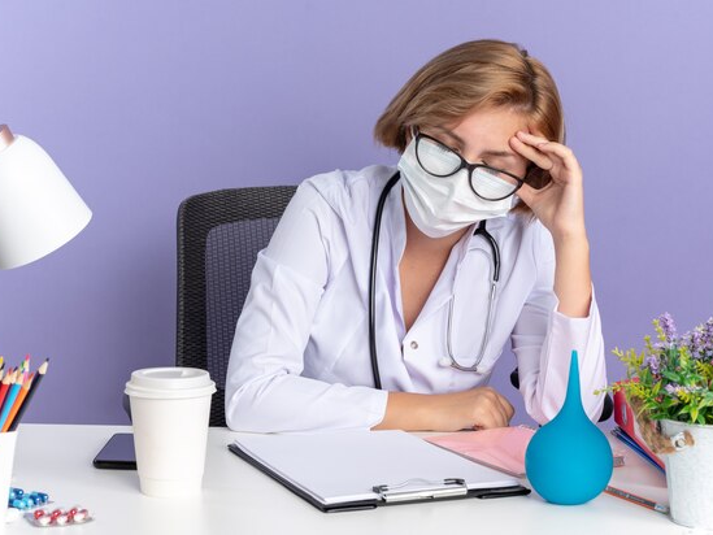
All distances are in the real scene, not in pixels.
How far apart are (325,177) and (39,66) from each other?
3.16 ft

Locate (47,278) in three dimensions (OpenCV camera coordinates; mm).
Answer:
(-744, 27, 2458)

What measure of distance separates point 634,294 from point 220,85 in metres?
1.12

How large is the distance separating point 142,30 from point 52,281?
0.64 m

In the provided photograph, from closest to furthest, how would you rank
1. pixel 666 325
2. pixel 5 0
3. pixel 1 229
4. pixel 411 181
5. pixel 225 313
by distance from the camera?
pixel 1 229 → pixel 666 325 → pixel 411 181 → pixel 225 313 → pixel 5 0

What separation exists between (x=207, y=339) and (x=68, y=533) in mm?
958

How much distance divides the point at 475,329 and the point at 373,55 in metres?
0.92

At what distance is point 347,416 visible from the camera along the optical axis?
4.79 feet

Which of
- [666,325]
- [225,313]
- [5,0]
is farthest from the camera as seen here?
[5,0]

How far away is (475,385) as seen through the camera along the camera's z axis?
1786 millimetres

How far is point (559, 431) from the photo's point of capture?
3.74 ft

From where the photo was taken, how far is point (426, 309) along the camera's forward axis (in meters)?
1.74

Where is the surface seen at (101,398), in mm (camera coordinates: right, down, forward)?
(-626, 321, 2514)

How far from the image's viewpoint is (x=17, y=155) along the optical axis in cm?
91

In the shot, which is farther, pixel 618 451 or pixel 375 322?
pixel 375 322

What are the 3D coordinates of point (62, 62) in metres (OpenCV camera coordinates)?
(-0.69, -0.48, 2.40)

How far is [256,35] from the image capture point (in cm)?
242

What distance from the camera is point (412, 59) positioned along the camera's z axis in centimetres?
244

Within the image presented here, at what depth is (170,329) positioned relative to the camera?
2.50 metres

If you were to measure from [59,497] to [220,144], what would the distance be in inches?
56.3

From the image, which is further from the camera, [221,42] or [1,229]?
[221,42]

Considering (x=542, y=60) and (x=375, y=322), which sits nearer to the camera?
(x=375, y=322)

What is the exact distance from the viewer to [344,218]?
1.74 metres
